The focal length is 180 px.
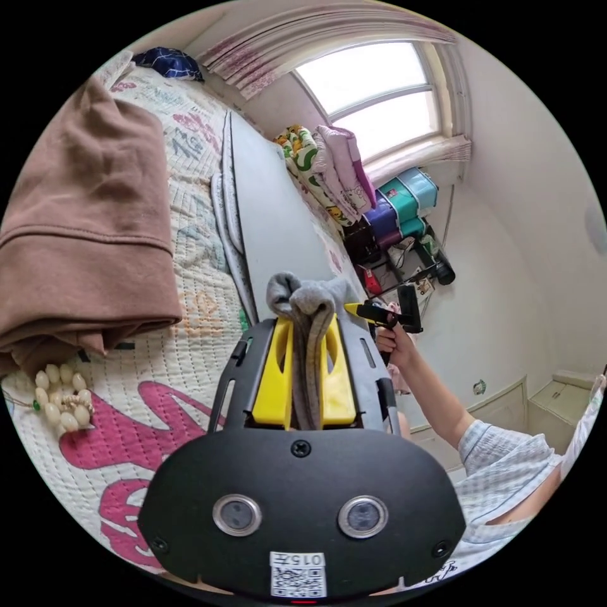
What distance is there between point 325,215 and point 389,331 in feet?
4.904

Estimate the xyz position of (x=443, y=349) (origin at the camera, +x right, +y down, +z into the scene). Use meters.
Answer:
(2.048, 0.576, 2.128)

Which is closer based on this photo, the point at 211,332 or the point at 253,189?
the point at 211,332

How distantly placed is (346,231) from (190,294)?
217.6 cm

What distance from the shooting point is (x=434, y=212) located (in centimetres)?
228.3

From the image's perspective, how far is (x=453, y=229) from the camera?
7.170ft

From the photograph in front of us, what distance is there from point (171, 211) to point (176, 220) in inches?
0.84

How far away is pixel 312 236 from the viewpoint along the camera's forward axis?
710 millimetres

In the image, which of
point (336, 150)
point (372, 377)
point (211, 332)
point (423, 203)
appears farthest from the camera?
point (423, 203)

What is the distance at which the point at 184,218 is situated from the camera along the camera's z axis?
221 mm

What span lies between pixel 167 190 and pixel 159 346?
188 millimetres

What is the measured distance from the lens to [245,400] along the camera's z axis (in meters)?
0.065

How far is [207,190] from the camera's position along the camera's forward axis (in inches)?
11.52

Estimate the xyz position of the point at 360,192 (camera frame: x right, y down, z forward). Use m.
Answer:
(0.508, -1.072, 1.372)

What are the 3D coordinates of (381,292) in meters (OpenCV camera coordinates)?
(1.115, -0.260, 2.449)

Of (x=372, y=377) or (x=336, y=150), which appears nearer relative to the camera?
(x=372, y=377)

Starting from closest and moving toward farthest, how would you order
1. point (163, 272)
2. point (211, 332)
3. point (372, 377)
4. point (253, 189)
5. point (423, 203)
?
point (372, 377) → point (163, 272) → point (211, 332) → point (253, 189) → point (423, 203)

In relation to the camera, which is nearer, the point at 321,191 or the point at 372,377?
the point at 372,377

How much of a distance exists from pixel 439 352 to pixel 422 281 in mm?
1088

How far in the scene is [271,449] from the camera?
1.78 inches

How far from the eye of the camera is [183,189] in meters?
0.224

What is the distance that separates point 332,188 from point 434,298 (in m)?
2.194

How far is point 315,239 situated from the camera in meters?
0.725
